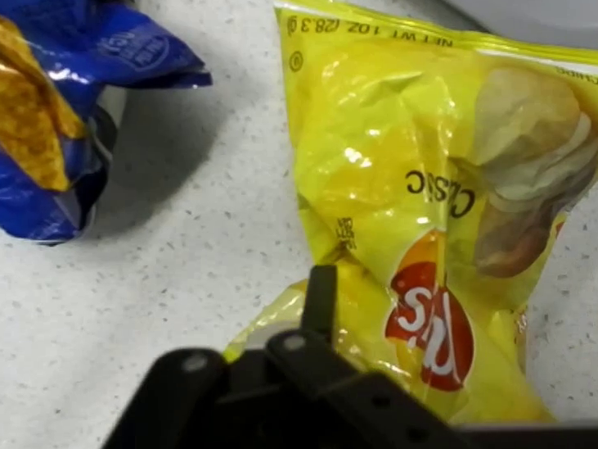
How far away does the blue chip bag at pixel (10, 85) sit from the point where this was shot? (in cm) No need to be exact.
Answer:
17 cm
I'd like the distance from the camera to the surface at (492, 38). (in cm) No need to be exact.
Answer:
19 cm
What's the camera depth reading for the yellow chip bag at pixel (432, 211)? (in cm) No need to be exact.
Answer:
18 cm
